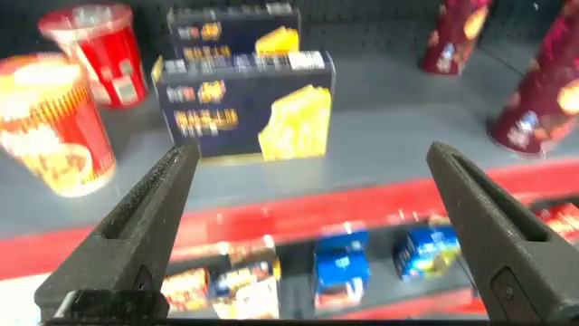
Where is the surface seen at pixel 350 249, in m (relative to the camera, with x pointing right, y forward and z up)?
(0.115, 0.567, -0.158)

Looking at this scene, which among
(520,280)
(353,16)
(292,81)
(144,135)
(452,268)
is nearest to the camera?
(520,280)

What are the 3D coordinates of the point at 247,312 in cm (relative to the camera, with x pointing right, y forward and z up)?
(-7.6, 53.5, -26.4)

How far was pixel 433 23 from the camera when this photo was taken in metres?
0.52

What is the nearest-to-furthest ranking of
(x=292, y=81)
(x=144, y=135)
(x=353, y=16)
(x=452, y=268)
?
(x=292, y=81)
(x=144, y=135)
(x=353, y=16)
(x=452, y=268)

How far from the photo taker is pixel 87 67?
0.34 meters

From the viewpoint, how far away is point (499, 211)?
8.3 centimetres

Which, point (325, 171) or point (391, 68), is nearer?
point (325, 171)

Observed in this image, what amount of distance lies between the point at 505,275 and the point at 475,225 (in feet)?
0.05

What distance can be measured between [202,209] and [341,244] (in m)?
0.37

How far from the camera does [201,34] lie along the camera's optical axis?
1.198 feet

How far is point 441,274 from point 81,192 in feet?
2.31

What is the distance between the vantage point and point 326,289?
54.4 cm

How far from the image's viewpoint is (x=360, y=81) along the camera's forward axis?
45.5 centimetres

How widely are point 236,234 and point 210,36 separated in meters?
0.24

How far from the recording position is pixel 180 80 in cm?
25.2

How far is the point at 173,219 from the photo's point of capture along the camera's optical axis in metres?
0.10

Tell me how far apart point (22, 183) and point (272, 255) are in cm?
37.8

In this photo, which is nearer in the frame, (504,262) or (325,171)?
(504,262)

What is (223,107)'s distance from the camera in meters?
0.28

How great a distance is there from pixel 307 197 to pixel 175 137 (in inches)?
5.55

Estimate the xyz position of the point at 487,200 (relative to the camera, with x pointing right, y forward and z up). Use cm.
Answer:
(5.7, 8.6, -1.0)

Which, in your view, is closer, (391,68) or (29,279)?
(29,279)
